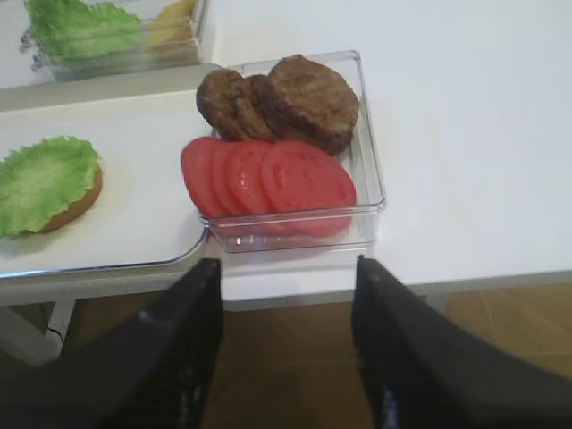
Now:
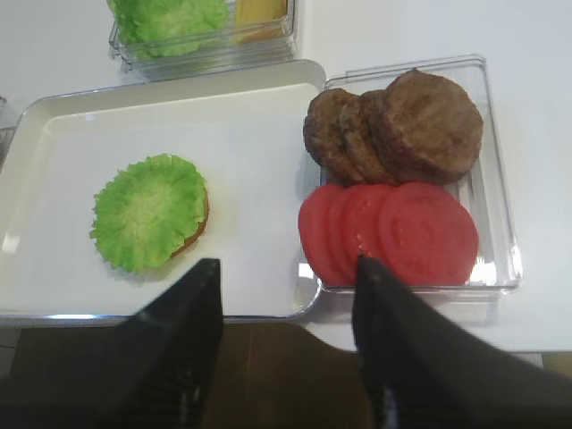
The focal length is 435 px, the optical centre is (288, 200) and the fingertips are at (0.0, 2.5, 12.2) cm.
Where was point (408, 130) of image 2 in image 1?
[291, 93]
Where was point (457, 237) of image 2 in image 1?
[336, 189]
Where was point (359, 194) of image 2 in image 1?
[245, 145]
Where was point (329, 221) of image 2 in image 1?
[213, 163]
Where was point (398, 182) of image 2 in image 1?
[282, 139]
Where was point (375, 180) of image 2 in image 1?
[262, 139]
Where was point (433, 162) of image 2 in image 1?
[313, 120]
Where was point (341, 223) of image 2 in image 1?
[226, 166]
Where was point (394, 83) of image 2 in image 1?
[280, 61]
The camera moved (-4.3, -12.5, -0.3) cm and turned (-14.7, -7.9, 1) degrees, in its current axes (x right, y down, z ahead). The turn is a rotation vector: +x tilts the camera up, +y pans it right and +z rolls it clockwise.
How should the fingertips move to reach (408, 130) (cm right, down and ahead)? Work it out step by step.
In image 1: (291, 93)
Lens distortion: small
Without the rotation = (291, 93) rotated by (14.7, 7.9, -1) degrees = (352, -39)
Disparity in y = -39 − 130 = -169 px
Pixels from centre = -39 − 200 = -239 px
Depth = (focal length × move down − pixels from centre × move ahead) / disparity = (435 × (-12.5) − (-239) × (-0.3)) / (-169) = (-5437.5 − 71.7) / (-169) = -5509.2 / (-169) = 32.6 cm
Right of the camera = (x − centre x) × depth / focal length = (408 − 288) × 32.6 / 435 = 9.0 cm
Down from the camera = (y − centre y) × depth / focal length = (130 − 200) × 32.6 / 435 = -5.2 cm
Offset = (right, down, depth) − fingertips = (9.0, -5.2, 32.6) − (0.0, 2.5, 12.2) = (9.0, -7.7, 20.4) cm
Between the fingers? no
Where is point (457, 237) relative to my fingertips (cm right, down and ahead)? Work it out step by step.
In image 1: (336, 189)
Lens distortion: small
Without the rotation = (336, 189) rotated by (14.7, 7.9, -1) degrees = (400, 71)
Disparity in y = 71 − 237 = -166 px
Pixels from centre = 71 − 200 = -129 px
Depth = (focal length × move down − pixels from centre × move ahead) / disparity = (435 × (-12.5) − (-129) × (-0.3)) / (-166) = (-5437.5 − 38.7) / (-166) = -5476.2 / (-166) = 33.0 cm
Right of the camera ≈ 12.7 cm
Down from the camera ≈ 2.7 cm
Offset = (right, down, depth) − fingertips = (12.7, 2.7, 33.0) − (0.0, 2.5, 12.2) = (12.7, 0.2, 20.8) cm
Between the fingers? no
